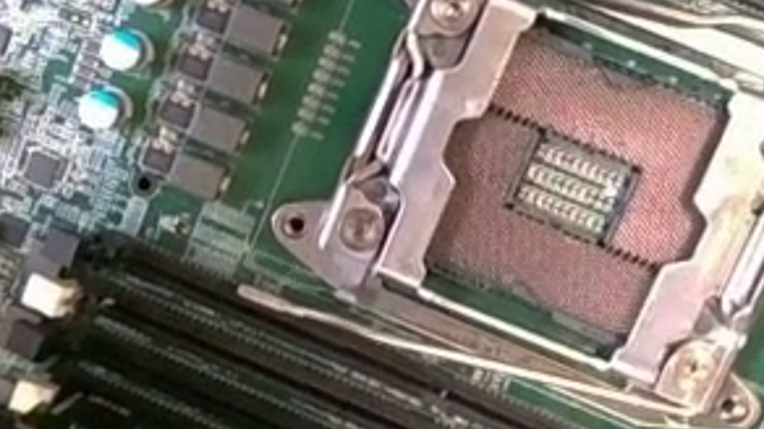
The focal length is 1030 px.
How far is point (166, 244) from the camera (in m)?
0.213
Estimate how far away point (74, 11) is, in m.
0.211
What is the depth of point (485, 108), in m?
0.193
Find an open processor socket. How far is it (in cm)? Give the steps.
Location: (576, 184)
Edge pixels: (507, 369), (648, 0)
Apparent size = √((648 - 507)² + (369 - 0)²) = 395 px
Physical size ≈ 7.5 cm
Depth = focal length · physical size / apparent size = 1030 · 7.5 / 395 = 19.6 cm
